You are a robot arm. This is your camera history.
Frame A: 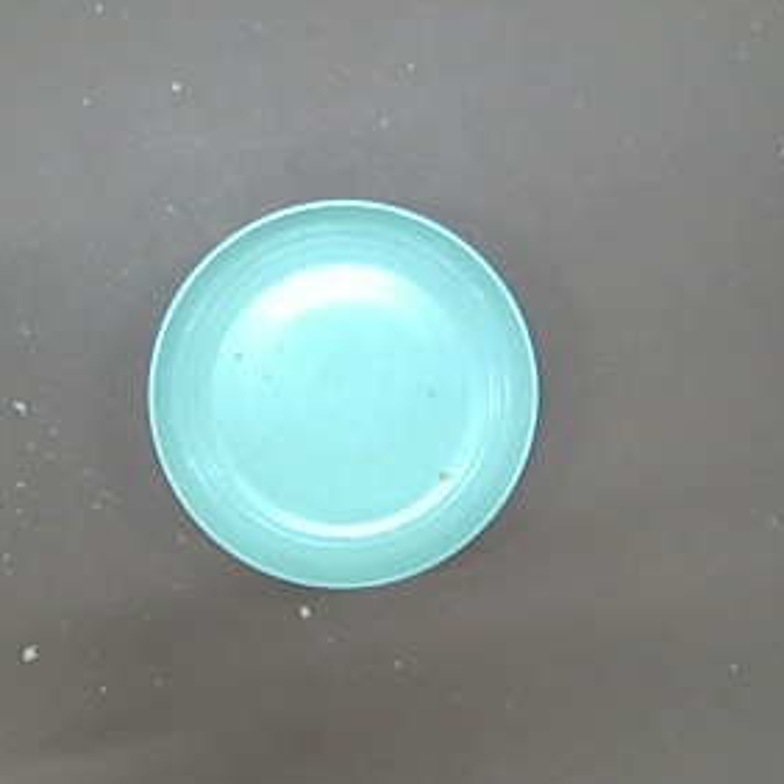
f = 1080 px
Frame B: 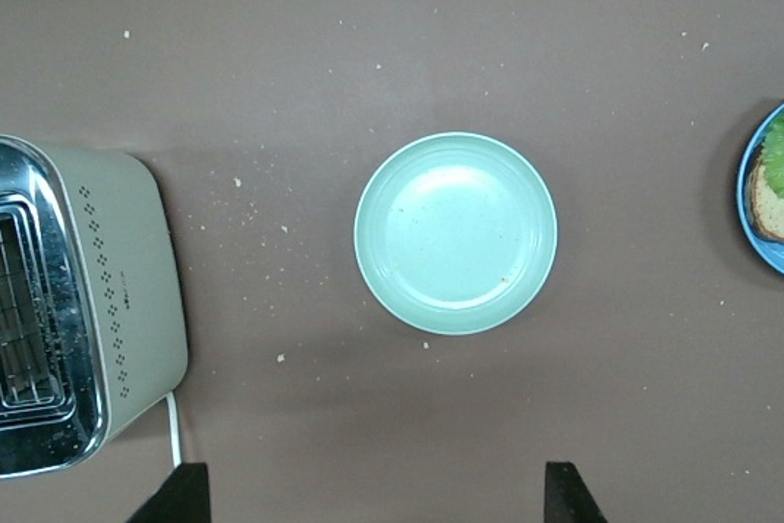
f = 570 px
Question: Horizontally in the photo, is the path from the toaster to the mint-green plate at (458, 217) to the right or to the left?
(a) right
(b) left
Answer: a

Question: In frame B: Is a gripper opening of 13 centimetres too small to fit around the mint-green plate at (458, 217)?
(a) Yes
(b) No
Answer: a

